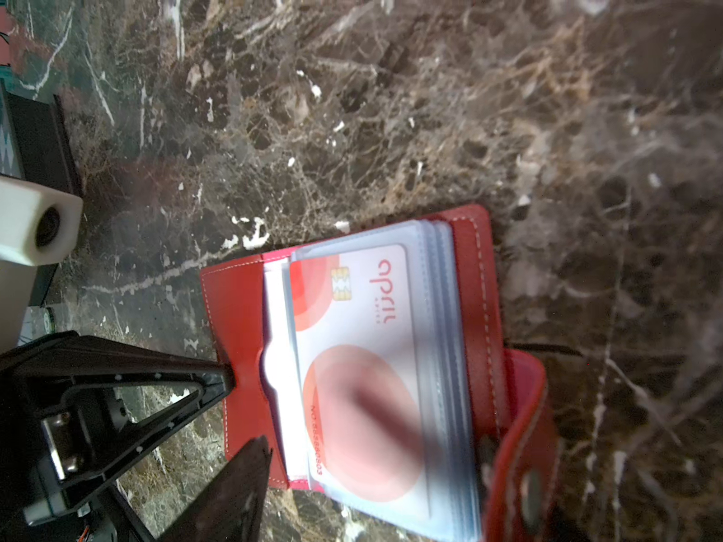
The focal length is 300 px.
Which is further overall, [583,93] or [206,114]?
[206,114]

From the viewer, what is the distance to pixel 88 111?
284mm

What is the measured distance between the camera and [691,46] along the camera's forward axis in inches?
2.62

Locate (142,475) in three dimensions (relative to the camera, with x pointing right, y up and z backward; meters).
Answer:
(-0.191, -0.167, -0.266)

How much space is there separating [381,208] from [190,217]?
13.9 cm

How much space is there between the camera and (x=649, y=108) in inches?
2.78

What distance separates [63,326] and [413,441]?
18.86 inches

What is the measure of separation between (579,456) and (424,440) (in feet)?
0.139

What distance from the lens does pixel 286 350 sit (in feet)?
0.435

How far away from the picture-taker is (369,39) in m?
0.113

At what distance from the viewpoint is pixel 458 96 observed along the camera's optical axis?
0.096 metres

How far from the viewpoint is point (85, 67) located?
28.2cm

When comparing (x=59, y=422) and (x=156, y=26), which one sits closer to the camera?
(x=59, y=422)

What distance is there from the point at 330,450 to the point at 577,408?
3.31 inches

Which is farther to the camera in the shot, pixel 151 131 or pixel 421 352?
pixel 151 131

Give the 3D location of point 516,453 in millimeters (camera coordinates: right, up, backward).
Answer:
(33, -36, -62)

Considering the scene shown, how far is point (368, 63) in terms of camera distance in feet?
0.374

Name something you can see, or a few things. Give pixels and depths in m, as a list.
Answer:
- sleeves [439, 329]: 0.085 m
